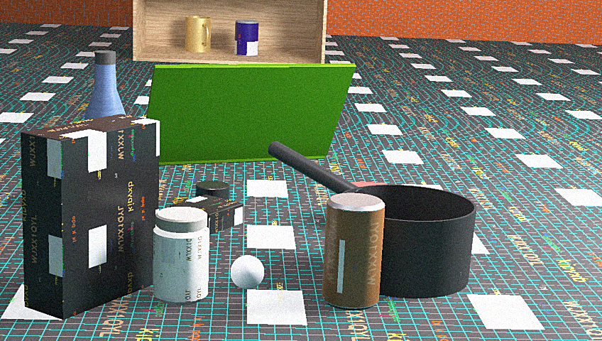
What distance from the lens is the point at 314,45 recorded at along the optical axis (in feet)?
11.052

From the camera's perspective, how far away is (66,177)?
105.3 centimetres

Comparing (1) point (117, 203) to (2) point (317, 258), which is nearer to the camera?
(1) point (117, 203)

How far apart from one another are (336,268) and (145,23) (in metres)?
2.304

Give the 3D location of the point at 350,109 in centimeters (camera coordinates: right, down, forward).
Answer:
(11.7, -14.6, 241.0)

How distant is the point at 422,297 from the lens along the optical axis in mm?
1194

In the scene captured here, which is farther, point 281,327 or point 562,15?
point 562,15

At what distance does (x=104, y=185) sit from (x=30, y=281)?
0.433ft

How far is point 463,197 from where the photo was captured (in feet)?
4.210

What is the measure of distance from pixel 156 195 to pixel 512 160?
3.124ft

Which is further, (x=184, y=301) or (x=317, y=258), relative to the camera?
(x=317, y=258)

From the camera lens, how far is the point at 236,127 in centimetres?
176.3

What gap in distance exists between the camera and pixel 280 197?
1605 millimetres

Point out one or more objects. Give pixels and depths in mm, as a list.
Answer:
- ball (247, 272): 1179 mm
- can (353, 251): 1127 mm

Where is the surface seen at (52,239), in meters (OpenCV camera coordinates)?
(-0.262, 0.073, 1.070)

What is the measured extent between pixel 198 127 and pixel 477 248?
0.571 metres

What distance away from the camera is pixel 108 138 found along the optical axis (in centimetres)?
109.6

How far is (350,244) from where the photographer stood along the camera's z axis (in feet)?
3.693
